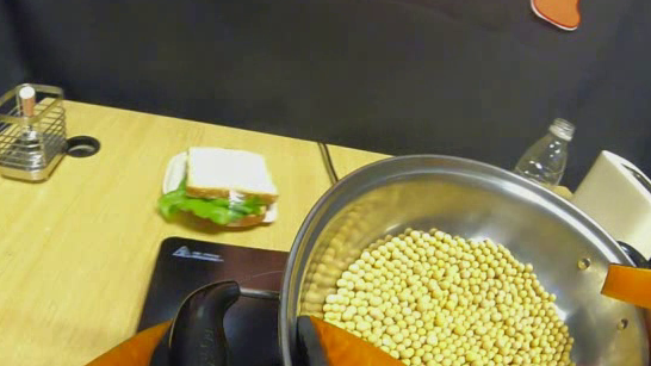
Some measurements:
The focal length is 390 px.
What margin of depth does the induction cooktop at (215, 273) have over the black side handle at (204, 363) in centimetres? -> 20
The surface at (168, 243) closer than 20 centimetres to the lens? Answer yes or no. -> No
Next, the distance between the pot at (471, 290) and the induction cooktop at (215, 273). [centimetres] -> 21
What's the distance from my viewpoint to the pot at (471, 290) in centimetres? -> 26
